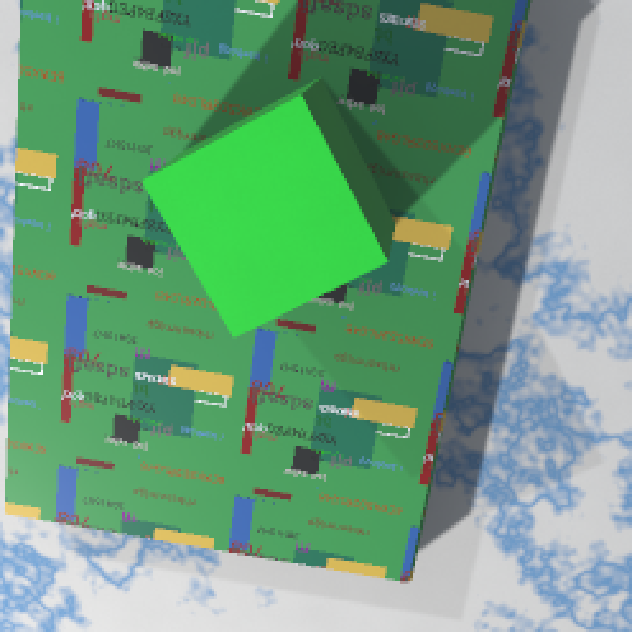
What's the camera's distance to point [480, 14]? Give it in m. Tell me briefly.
Point [480, 14] sits about 0.267 metres away.

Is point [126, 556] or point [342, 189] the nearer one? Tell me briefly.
That would be point [342, 189].

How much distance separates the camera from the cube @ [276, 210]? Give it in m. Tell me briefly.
Somewhere near 0.246 metres.

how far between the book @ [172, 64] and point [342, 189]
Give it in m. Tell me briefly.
I get 0.064 metres.

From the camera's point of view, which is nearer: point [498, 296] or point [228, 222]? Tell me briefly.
Should be point [228, 222].

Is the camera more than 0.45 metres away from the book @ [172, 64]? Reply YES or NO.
NO

